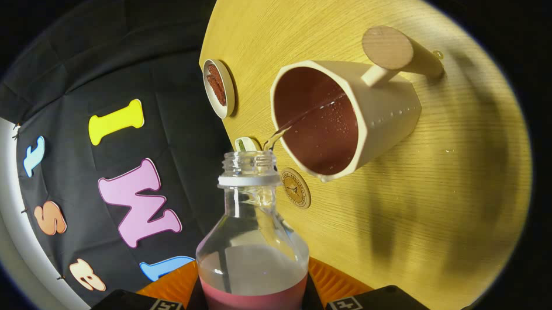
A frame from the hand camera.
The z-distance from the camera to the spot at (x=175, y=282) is 7.3 centimeters.
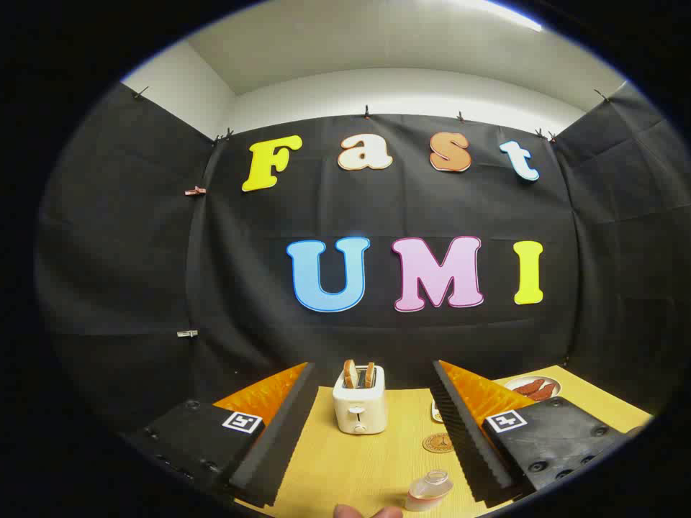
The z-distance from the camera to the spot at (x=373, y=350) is 77.2 centimeters.
